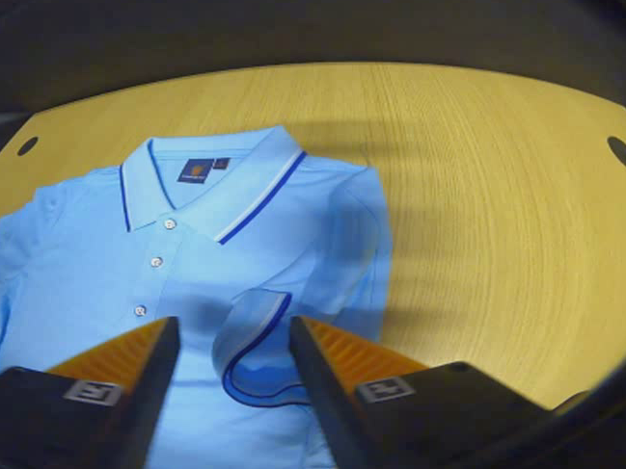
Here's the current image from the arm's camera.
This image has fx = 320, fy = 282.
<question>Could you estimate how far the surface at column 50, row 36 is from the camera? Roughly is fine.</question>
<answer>Approx. 215 mm</answer>
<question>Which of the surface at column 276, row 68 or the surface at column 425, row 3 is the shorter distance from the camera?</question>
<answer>The surface at column 425, row 3</answer>
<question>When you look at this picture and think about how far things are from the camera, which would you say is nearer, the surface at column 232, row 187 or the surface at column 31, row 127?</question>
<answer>The surface at column 232, row 187</answer>
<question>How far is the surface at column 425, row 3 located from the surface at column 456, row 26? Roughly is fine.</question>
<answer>Approx. 55 mm</answer>
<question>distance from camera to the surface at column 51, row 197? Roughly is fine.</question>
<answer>Approx. 271 mm</answer>
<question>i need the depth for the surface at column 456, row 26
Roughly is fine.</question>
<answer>Approx. 265 mm</answer>
